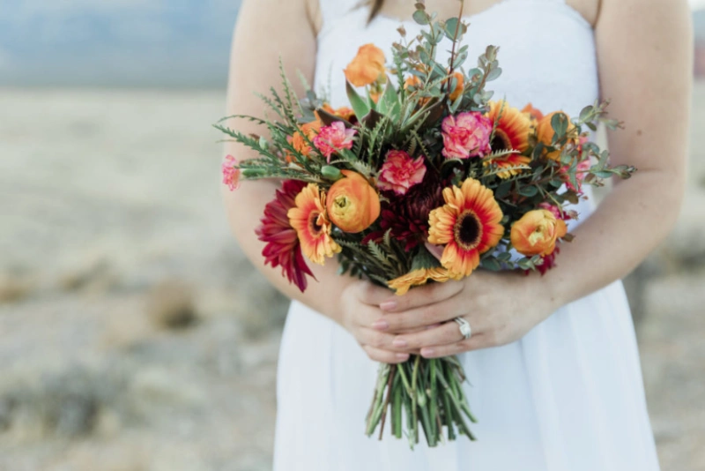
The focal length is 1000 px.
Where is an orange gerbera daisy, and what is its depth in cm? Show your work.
Position in the image: (465, 226)
Opposite edges: (453, 277), (477, 180)
Size in the image = √((477 - 453)² + (277 - 180)²) = 100 px
Physical size ≈ 9.0 cm
Depth = focal length × physical size / size in the image = 1000 × 9.0 / 100 = 90.0 cm
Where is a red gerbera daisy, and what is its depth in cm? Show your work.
Position in the image: (284, 236)
Opposite edges: (284, 182), (302, 292)
Size in the image = √((302 - 284)² + (292 - 182)²) = 111 px
Physical size ≈ 10.7 cm
Depth = focal length × physical size / size in the image = 1000 × 10.7 / 111 = 96.4 cm
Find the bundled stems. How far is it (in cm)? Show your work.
Position in the image: (421, 401)
Opposite edges: (373, 400), (467, 402)
Size in the image = √((467 - 373)² + (402 - 400)²) = 94 px
Physical size ≈ 10.1 cm
Depth = focal length × physical size / size in the image = 1000 × 10.1 / 94 = 107.4 cm
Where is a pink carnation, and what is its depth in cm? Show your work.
Position in the image: (401, 172)
Opposite edges: (377, 183), (423, 161)
Size in the image = √((423 - 377)² + (183 - 161)²) = 51 px
Physical size ≈ 4.5 cm
Depth = focal length × physical size / size in the image = 1000 × 4.5 / 51 = 88.2 cm
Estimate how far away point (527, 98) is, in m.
1.12
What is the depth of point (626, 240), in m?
1.09
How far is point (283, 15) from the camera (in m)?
1.15
